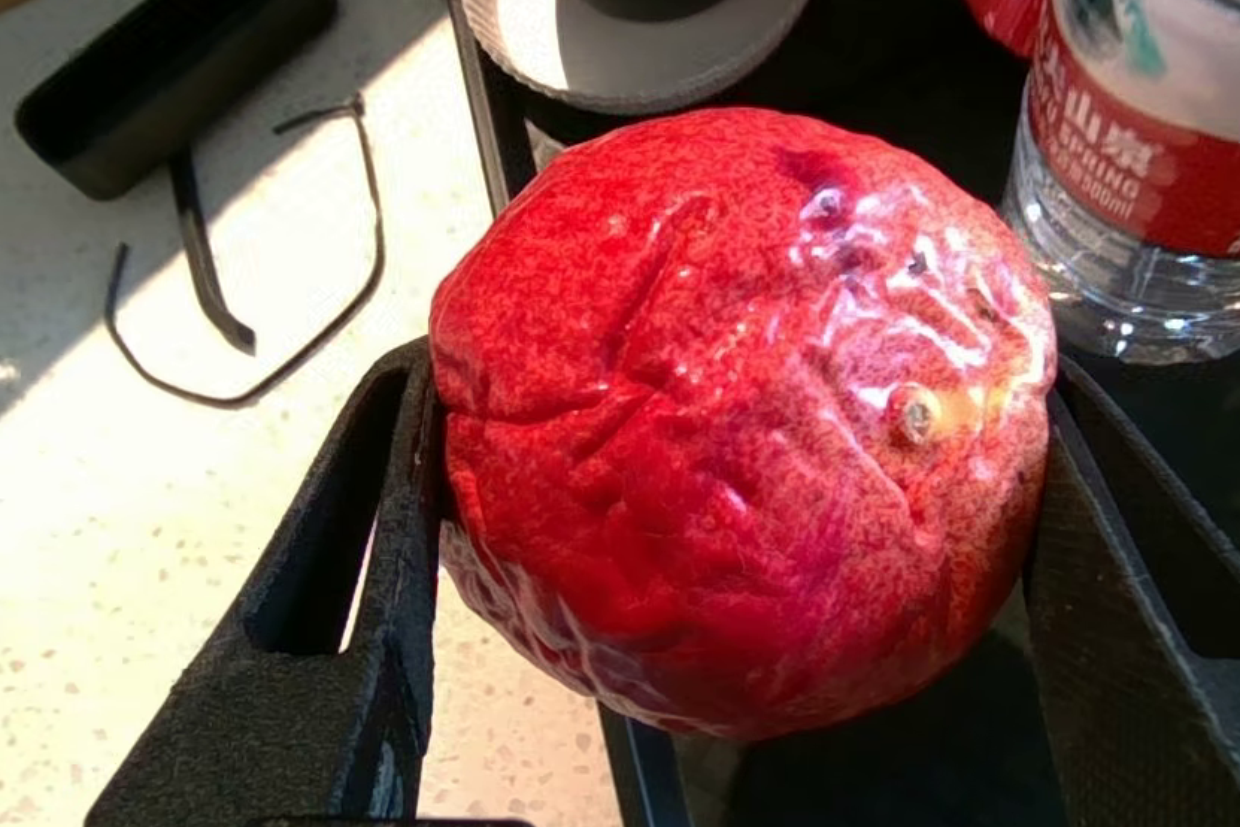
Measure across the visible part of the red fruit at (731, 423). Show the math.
True size: about 5.9 cm
Edges: (448, 423), (1045, 423)
Size in pixels = 1045 - 448 = 597 px
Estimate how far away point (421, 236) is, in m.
0.277
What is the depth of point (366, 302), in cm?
27.5
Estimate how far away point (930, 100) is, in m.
0.252
